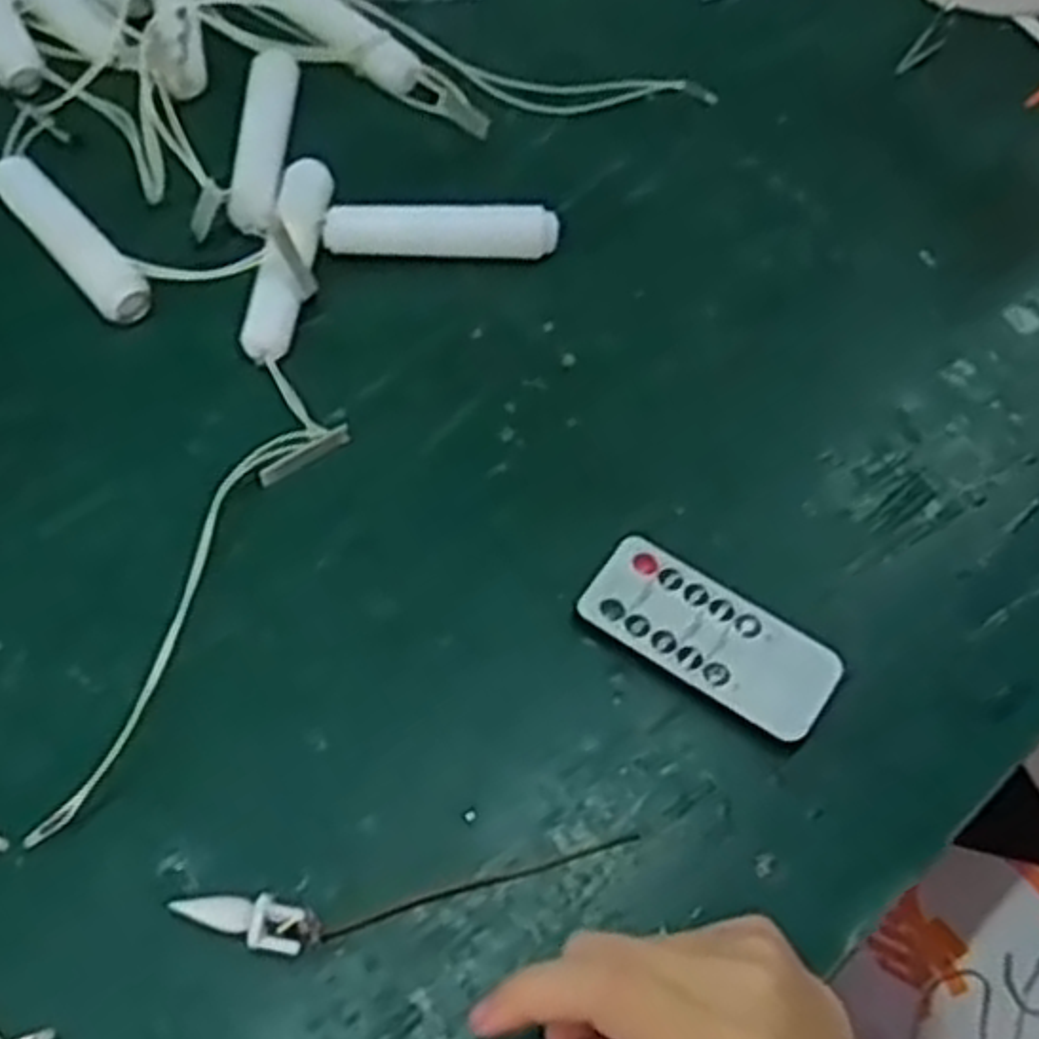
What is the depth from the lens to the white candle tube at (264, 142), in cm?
50.0
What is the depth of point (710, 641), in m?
0.409
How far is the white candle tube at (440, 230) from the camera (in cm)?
47.9
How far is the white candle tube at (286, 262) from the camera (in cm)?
47.5
